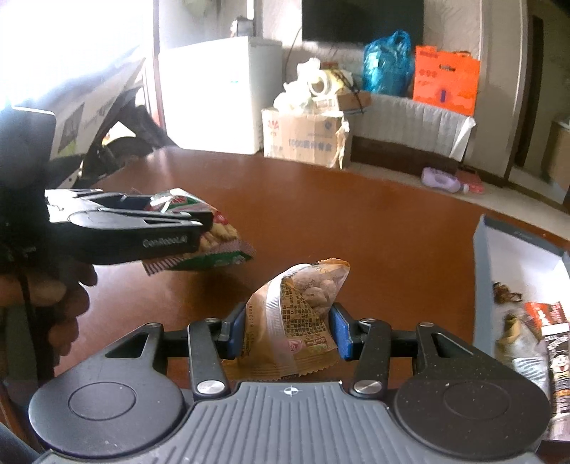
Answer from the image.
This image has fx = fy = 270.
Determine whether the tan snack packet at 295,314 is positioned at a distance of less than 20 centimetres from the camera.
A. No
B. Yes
B.
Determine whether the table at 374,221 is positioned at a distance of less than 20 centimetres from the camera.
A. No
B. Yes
A.
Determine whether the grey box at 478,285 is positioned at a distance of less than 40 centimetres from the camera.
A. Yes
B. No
A.
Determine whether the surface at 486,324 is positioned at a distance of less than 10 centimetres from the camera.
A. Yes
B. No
B.
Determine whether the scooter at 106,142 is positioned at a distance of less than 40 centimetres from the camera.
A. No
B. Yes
A.
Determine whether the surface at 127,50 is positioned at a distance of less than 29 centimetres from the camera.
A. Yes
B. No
B.
